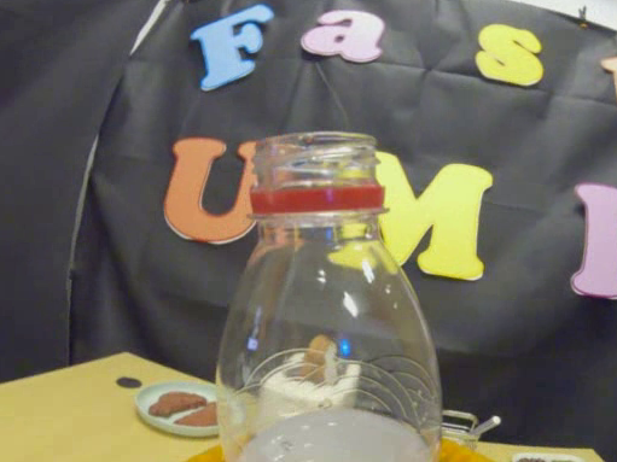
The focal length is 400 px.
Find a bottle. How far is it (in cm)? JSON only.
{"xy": [326, 360], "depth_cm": 8.9}
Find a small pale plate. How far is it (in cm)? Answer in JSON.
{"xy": [155, 390], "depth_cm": 66.5}
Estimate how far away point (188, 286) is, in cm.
91.6
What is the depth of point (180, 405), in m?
0.639
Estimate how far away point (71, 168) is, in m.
0.955
